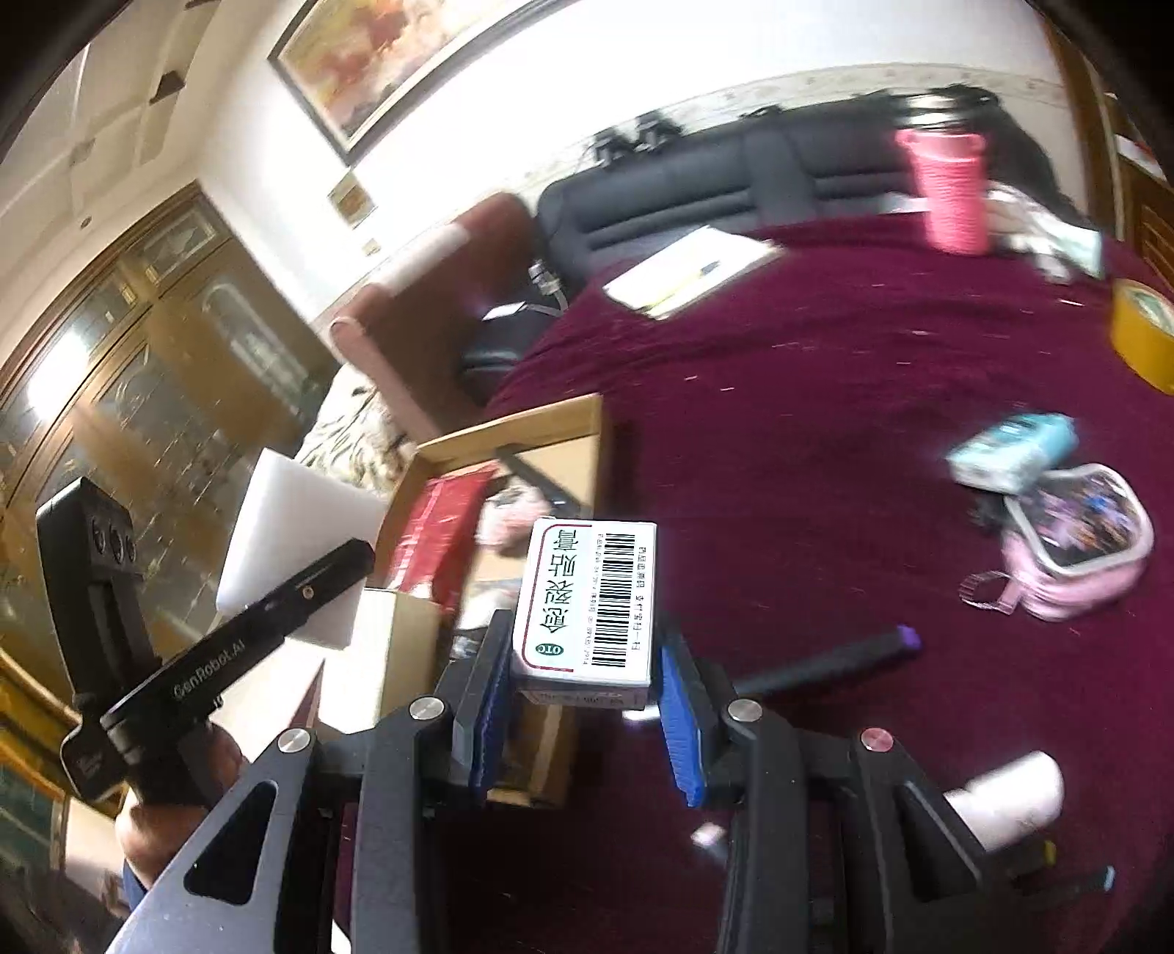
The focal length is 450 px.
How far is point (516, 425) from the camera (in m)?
0.411
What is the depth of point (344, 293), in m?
2.463
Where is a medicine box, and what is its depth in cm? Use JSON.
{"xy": [587, 602], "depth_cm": 10.8}
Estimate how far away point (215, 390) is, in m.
2.183
